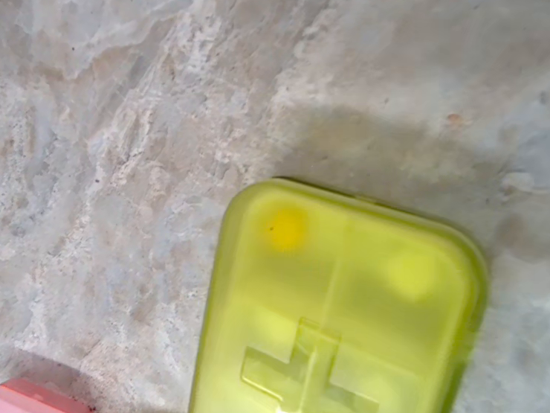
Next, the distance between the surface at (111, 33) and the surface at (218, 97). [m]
0.056
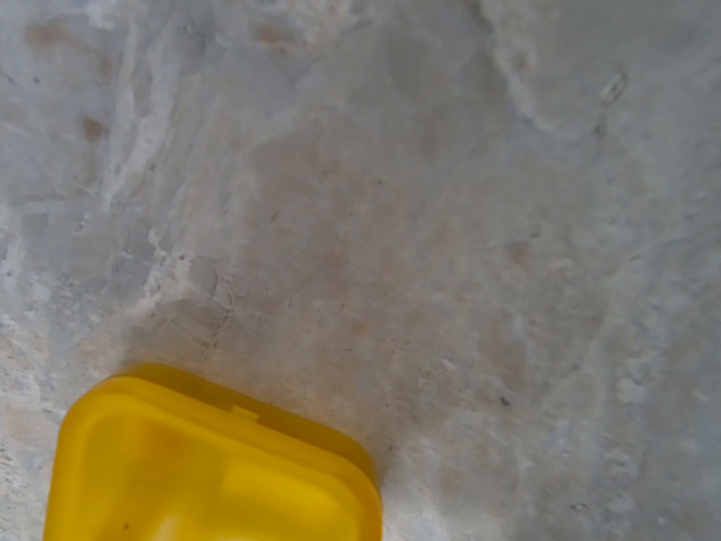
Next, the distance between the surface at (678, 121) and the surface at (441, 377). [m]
0.058
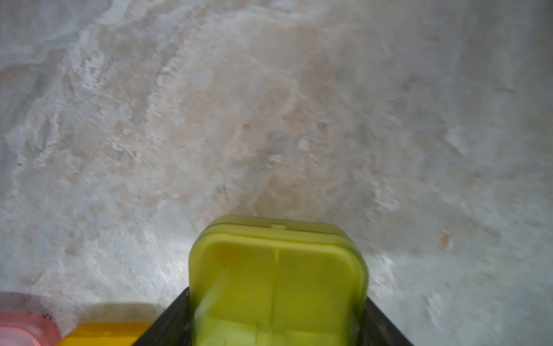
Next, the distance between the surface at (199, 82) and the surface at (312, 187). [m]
0.079
